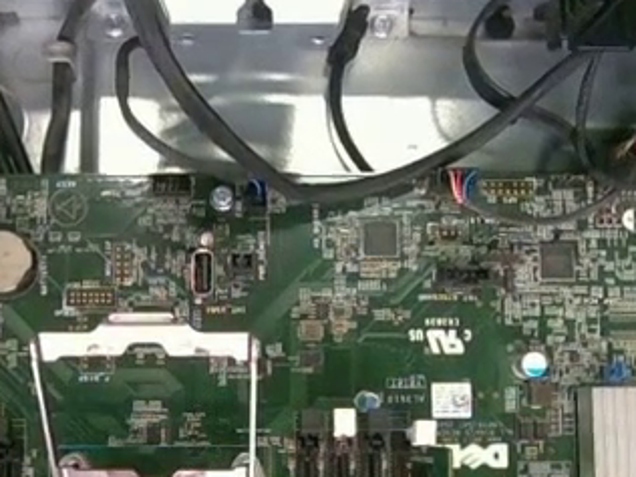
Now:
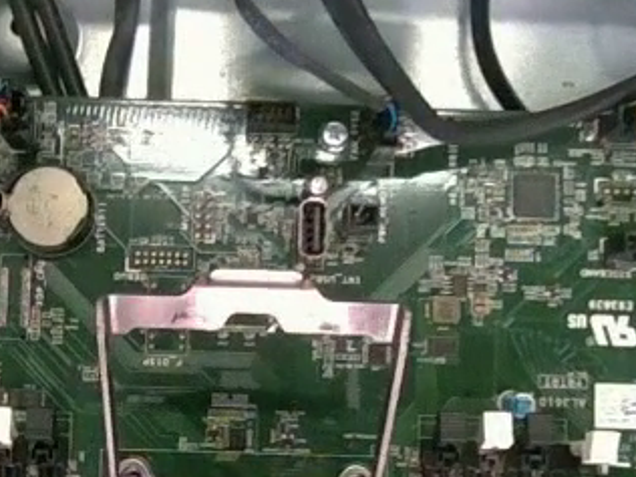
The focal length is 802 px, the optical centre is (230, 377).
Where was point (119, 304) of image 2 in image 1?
[47, 340]
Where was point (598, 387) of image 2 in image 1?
[434, 386]
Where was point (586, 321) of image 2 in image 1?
[423, 334]
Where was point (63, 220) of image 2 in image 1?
[13, 272]
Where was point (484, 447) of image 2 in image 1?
[335, 435]
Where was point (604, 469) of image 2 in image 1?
[424, 449]
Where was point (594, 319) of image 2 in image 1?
[429, 333]
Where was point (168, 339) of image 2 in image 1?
[97, 360]
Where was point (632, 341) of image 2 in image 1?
[460, 349]
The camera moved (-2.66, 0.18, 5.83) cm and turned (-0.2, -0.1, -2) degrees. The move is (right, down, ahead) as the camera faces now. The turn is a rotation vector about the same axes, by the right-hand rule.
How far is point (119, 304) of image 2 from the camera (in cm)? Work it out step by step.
Same point in image 1: (47, 340)
Lens distortion: small
With the camera's turn undone = (47, 340) rotated by (0.2, 0.1, 2) degrees = (50, 331)
Parallax in x = 50 − 119 = -69 px
Pixels from centre = 50 − 230 = -180 px
Depth = (focal length × move right − pixels from centre × move ahead) / parallax = (802 × (-2.66) − (-180) × 5.83) / (-69) = (-2133.32 − (-1049.4)) / (-69) = -1083.92 / (-69) = 15.7 cm
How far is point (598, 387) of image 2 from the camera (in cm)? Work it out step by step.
Same point in image 1: (434, 386)
Lens distortion: small
With the camera's turn undone = (434, 386) rotated by (0.2, 0.1, 2) degrees = (435, 390)
Parallax in x = 435 − 598 = -163 px
Pixels from centre = 435 − 230 = 205 px
Depth = (focal length × move right − pixels from centre × move ahead) / parallax = (802 × (-2.66) − 205 × 5.83) / (-163) = (-2133.32 − 1195.15) / (-163) = -3328.47 / (-163) = 20.4 cm
